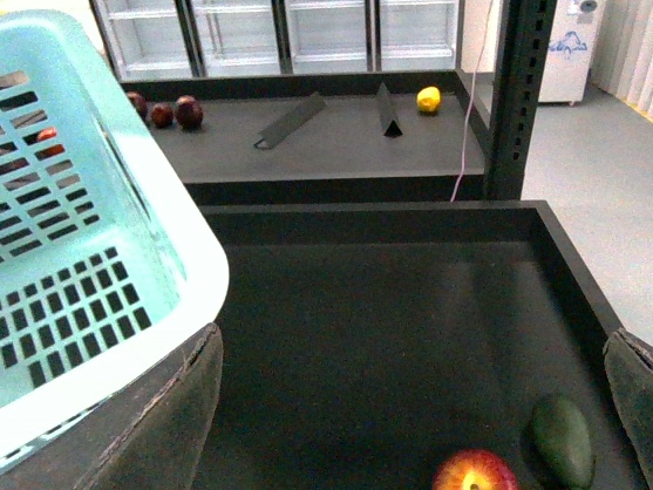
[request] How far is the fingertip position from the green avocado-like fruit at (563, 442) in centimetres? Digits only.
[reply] 43.5
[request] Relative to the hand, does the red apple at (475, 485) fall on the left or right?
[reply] right
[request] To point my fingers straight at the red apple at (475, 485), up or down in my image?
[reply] down
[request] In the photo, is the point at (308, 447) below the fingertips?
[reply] yes
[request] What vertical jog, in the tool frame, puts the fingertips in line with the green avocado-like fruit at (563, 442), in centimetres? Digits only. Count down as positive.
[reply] 33.2
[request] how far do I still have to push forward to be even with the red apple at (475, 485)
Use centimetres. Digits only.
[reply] 16.5
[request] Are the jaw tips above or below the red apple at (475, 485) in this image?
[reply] above
